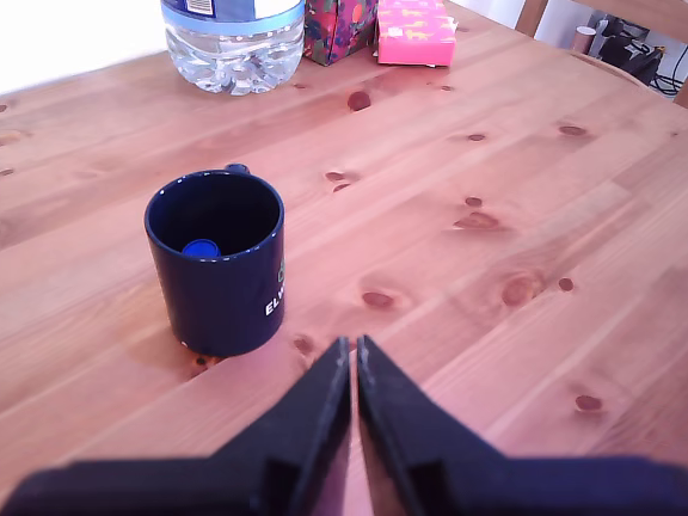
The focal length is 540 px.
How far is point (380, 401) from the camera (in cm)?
9.4
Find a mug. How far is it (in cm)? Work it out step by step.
Location: (215, 220)
Edges: (202, 172), (249, 351)
Apparent size = √((249 − 202)² + (351 − 172)²) = 185 px
True size ≈ 12.0 cm
Distance = focal length × true size / apparent size = 540 × 12.0 / 185 = 35.0 cm
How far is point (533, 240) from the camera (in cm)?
43.7
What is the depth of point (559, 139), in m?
0.54
